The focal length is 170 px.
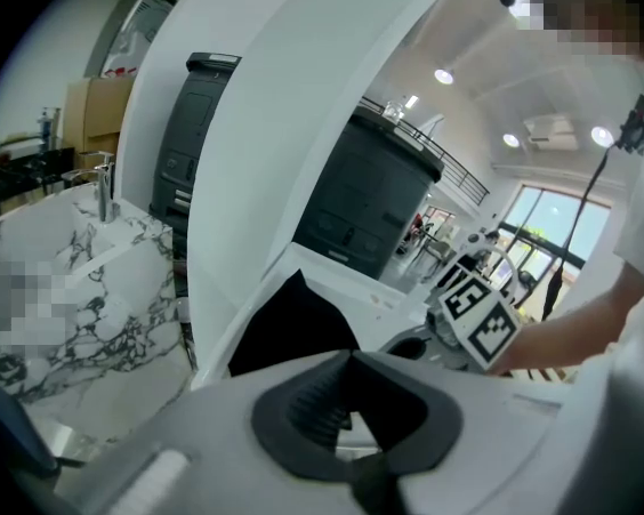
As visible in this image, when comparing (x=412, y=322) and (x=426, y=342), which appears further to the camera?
(x=412, y=322)

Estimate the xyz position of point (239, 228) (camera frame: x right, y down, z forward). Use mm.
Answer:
(-179, -62, 358)

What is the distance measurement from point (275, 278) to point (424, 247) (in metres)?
3.840

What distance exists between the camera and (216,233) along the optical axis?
0.370 m

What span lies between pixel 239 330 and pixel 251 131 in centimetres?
34.6

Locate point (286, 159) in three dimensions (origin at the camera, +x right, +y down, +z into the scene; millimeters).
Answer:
(-67, -177, 291)

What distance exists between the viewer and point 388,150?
607 mm

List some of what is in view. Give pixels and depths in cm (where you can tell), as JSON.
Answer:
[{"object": "bag", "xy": [291, 327]}, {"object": "white pillar", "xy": [304, 127], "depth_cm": 26.4}]

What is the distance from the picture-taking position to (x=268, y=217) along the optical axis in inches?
13.39

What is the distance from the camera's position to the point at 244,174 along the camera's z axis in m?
0.310

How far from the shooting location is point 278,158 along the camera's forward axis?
0.957 ft

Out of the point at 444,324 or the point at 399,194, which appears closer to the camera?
the point at 444,324

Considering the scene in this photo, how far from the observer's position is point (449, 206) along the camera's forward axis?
5.139 meters

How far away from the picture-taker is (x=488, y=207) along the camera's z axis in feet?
14.649

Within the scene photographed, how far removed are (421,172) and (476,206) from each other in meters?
6.830

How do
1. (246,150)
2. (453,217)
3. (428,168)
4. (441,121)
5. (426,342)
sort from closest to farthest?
(426,342) < (246,150) < (428,168) < (441,121) < (453,217)

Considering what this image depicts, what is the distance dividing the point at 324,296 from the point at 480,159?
731.2 centimetres

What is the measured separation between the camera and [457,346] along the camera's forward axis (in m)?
0.139
